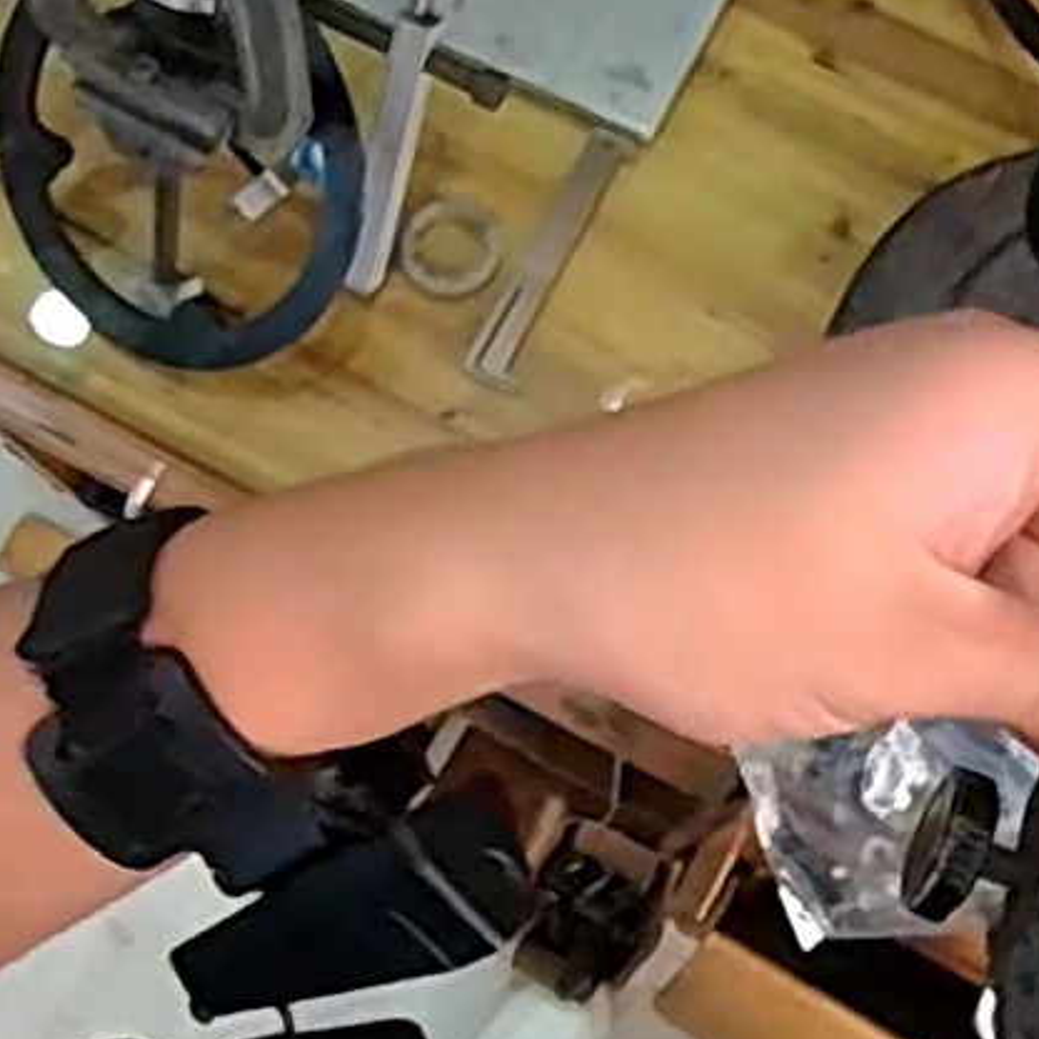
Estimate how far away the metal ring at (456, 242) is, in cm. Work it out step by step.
Opposite edges: (395, 248), (504, 248)
Real size ≈ 4.9 cm
Apparent size = 504 - 395 = 109 px
Focal length ≈ 1520 px
Distance from the camera = focal length * real size / apparent size = 1520 * 4.9 / 109 = 68.3 cm
